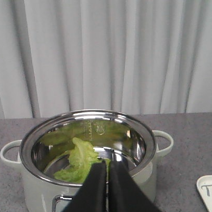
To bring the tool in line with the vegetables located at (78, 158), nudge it left.
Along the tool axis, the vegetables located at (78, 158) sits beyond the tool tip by 34 centimeters.
